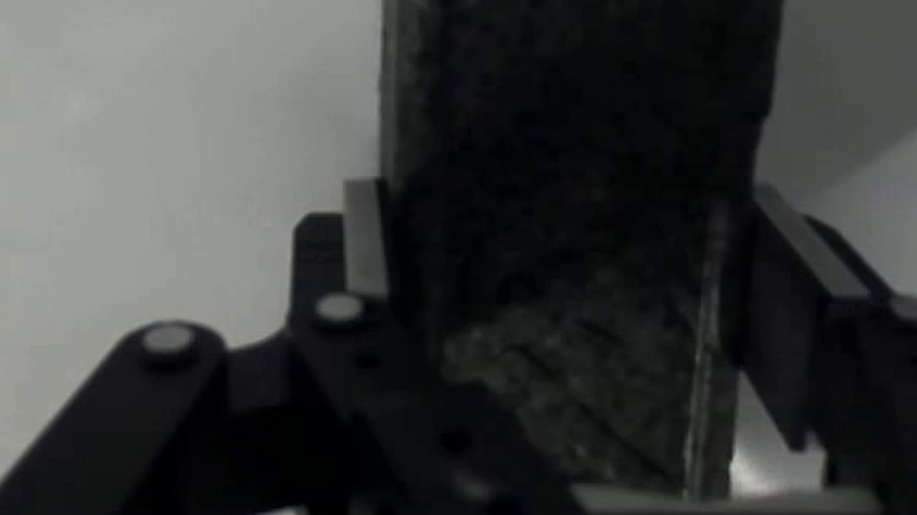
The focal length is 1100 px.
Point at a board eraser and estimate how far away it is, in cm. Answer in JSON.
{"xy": [580, 13], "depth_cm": 13.7}
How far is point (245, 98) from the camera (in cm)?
17.0
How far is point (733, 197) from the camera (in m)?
0.14
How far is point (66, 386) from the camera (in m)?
0.17
